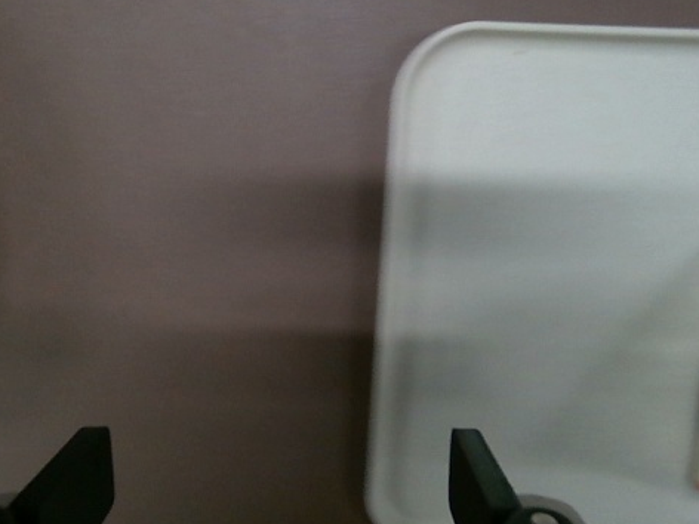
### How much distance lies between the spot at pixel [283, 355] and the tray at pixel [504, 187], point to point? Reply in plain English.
About 138mm.

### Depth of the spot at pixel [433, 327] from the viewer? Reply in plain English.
Roughly 286mm from the viewpoint.

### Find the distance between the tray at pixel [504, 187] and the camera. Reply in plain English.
265mm, roughly.

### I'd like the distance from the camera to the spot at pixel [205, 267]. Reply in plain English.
286mm, roughly.

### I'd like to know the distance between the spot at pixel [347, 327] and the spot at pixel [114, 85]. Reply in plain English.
That's roughly 161mm.

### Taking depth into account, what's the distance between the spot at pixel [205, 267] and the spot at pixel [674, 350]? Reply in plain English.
That's roughly 233mm.

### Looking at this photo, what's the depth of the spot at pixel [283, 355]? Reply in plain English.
About 297mm.

